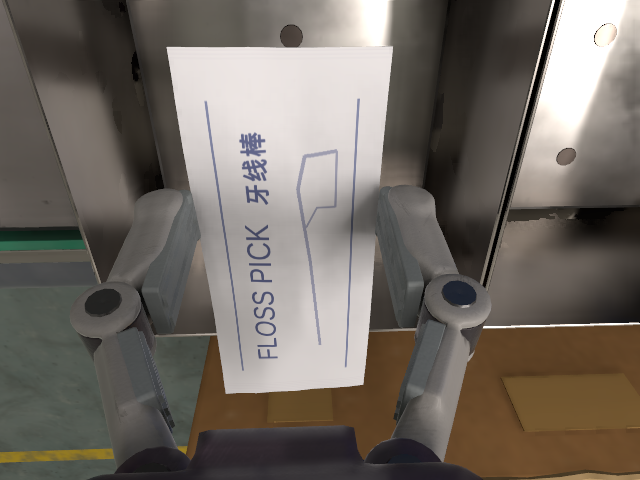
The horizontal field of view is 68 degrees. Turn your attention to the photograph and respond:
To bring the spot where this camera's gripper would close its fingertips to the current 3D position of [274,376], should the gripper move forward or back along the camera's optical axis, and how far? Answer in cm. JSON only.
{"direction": "forward", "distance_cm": 4.1}

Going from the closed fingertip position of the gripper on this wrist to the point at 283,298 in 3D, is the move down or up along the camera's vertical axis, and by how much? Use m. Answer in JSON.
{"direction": "down", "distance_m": 0.020}

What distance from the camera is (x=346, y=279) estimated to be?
0.139 meters

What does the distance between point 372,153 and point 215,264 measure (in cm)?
5.4

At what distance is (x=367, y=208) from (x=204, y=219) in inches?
1.70

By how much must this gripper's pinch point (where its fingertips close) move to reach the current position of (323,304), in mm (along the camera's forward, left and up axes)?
(23, -9, -22)

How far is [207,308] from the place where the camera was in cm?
21.3

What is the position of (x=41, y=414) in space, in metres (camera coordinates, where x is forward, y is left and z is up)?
(1.224, 0.717, -0.449)

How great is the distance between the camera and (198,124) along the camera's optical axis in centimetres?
11.0

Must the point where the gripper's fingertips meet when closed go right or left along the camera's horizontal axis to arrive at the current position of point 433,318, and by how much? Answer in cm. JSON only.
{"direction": "right", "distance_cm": 3.0}

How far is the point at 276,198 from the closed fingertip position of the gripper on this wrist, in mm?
9

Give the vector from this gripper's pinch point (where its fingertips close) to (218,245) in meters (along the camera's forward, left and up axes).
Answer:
(0.011, 0.020, -0.004)

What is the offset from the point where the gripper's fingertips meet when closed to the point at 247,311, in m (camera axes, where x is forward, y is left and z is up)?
(0.025, 0.014, -0.024)

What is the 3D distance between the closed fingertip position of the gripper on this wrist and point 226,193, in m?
0.018

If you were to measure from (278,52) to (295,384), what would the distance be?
0.110 metres

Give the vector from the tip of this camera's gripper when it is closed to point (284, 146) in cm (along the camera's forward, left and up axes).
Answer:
(-0.6, 0.0, 2.0)

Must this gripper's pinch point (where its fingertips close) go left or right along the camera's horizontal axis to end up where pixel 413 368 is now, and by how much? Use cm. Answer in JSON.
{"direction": "right", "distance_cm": 2.4}

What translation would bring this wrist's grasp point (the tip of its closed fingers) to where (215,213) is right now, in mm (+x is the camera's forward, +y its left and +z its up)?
(4, 19, 4)

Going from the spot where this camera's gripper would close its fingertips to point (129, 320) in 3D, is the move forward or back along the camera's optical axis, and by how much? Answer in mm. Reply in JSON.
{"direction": "back", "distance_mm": 30}

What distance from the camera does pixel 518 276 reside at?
0.233 meters
